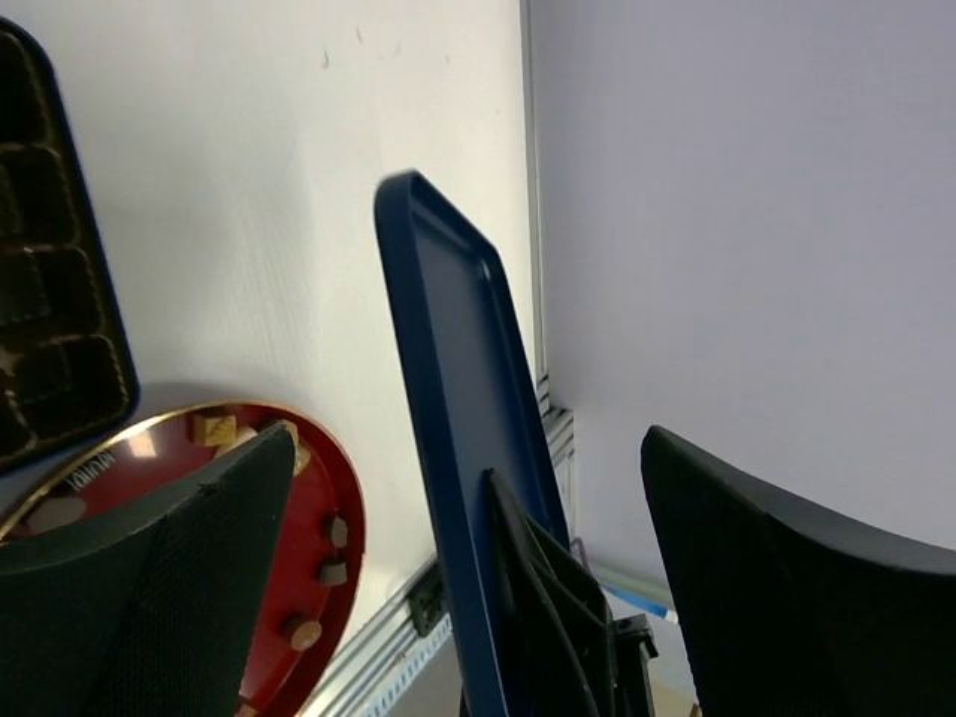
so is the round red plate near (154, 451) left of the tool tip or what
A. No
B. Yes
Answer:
B
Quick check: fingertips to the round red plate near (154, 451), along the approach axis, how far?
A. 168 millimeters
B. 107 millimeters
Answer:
B
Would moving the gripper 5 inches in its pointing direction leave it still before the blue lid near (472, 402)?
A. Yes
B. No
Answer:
B
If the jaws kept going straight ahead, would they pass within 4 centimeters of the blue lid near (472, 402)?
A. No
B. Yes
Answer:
A
